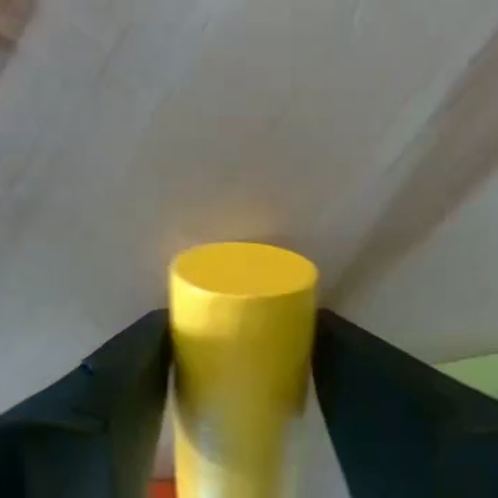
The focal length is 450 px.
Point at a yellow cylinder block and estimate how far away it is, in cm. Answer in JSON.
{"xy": [240, 340], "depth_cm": 8.3}
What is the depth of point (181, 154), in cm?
9.8
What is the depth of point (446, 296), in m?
0.119
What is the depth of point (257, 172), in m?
0.101
